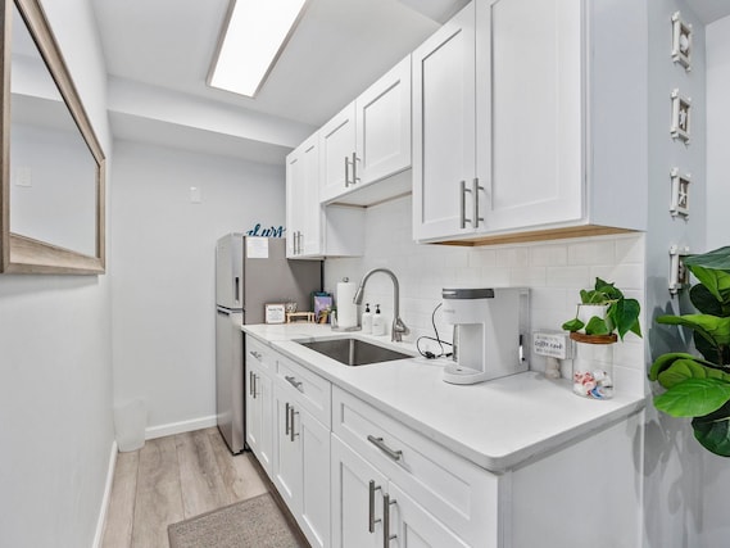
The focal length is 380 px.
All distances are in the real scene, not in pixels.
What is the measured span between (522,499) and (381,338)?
1.46 metres

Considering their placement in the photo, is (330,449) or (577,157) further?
(330,449)

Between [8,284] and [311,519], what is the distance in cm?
142

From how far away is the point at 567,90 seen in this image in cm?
104

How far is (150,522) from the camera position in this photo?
2.02 meters

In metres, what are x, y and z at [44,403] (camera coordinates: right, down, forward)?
(-0.83, 0.34, 1.03)

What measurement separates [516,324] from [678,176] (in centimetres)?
72

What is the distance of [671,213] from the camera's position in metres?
1.24

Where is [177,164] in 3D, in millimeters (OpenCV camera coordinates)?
(-1504, -880, 3147)

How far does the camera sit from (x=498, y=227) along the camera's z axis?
1244mm

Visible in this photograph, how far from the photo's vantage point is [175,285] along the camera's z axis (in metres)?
3.15

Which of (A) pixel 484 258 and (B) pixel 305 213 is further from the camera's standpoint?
(B) pixel 305 213

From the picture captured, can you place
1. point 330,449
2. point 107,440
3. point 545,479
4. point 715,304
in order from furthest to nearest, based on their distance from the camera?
point 107,440 → point 330,449 → point 715,304 → point 545,479

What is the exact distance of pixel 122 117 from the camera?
8.39ft

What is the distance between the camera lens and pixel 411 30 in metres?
1.91

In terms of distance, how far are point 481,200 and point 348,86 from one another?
1595mm

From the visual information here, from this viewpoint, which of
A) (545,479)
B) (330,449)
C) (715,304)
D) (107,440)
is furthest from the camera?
(107,440)

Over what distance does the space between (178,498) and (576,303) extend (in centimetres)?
235

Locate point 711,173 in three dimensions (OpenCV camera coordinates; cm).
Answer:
(128, -37, 135)

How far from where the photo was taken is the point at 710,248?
1.37 m

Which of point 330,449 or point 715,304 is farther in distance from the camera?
point 330,449

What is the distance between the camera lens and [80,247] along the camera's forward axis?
4.77ft

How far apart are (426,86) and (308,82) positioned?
1.18 meters
